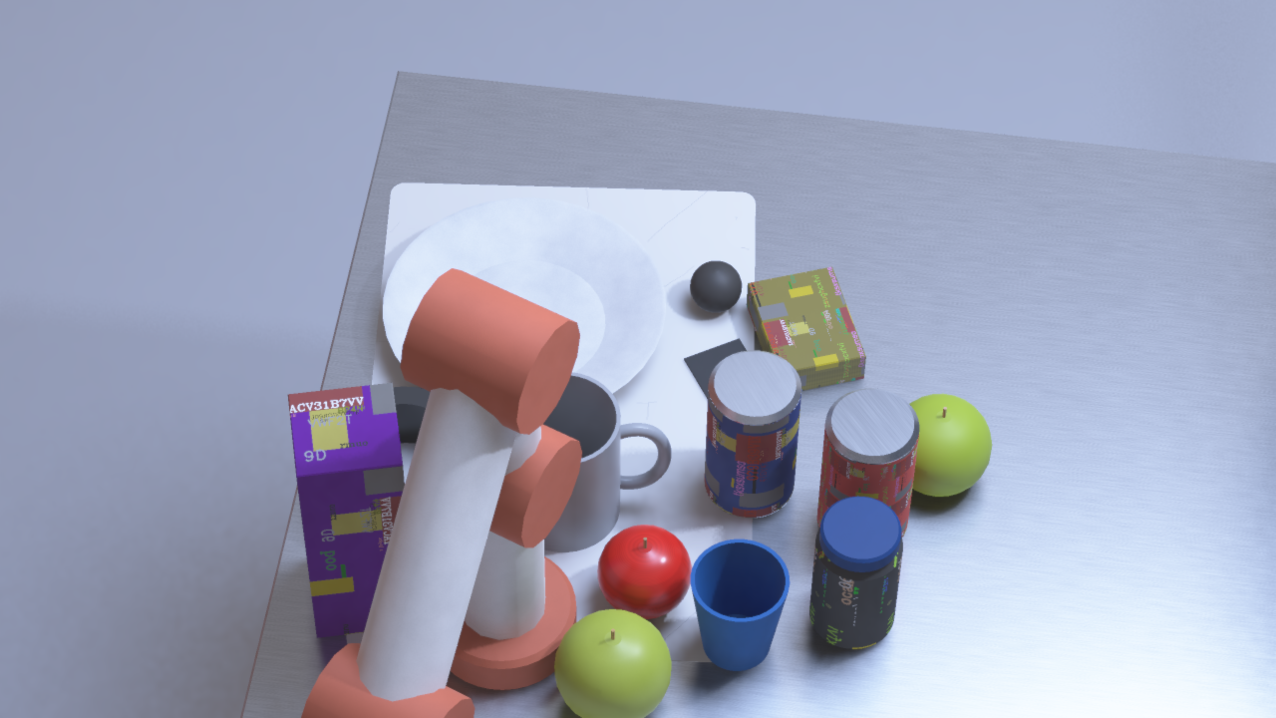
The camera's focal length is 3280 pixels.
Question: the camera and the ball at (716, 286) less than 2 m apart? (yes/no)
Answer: no

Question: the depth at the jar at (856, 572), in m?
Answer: around 2.25 m

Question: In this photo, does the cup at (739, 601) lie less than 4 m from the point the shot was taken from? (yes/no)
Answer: yes

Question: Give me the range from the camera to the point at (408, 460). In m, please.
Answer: around 2.42 m

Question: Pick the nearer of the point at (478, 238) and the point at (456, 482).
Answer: the point at (456, 482)

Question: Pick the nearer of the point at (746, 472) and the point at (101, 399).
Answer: the point at (746, 472)

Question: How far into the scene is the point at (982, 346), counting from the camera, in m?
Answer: around 2.49 m

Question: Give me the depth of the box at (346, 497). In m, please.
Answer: around 2.19 m

